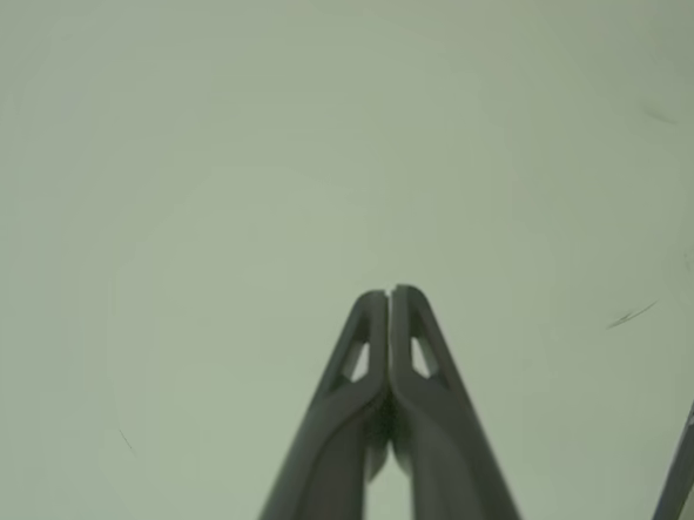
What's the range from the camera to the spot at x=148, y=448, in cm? 73.5 cm
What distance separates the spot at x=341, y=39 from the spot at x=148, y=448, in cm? 54.4 cm
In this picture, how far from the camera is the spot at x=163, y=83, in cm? 50.9 cm
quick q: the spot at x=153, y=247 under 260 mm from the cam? no
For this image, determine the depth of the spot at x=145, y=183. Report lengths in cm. 55.2 cm
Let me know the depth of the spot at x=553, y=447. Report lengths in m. 0.836 m
